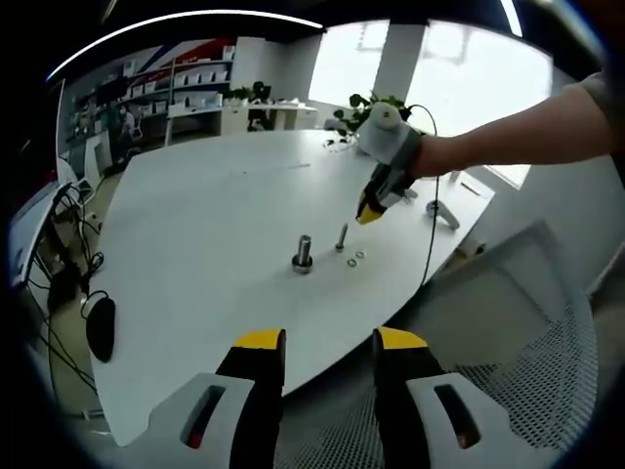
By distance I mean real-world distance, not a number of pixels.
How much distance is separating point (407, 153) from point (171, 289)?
416mm

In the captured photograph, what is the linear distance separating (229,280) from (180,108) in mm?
2935

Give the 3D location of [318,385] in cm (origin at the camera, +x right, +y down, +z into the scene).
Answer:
(-0.8, 18.9, 21.8)

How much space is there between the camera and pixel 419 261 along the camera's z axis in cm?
43.6

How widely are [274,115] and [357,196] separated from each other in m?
3.401

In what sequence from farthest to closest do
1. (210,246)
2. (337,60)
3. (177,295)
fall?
(337,60) → (210,246) → (177,295)

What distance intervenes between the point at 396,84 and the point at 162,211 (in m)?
3.064

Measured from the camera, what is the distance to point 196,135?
3.238m

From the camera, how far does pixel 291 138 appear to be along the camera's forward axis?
105.2 centimetres

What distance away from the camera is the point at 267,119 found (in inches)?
128.87

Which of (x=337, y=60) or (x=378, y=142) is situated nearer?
(x=378, y=142)

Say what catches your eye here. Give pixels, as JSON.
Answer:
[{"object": "mesh chair", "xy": [527, 322]}]

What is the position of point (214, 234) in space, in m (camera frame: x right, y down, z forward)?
(-0.228, -0.009, 0.383)

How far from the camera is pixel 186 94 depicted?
3.196 metres

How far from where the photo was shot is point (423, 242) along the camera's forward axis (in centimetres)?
49.6

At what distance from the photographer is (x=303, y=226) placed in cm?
45.4

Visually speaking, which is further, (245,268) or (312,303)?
(245,268)

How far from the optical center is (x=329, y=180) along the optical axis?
0.673 meters
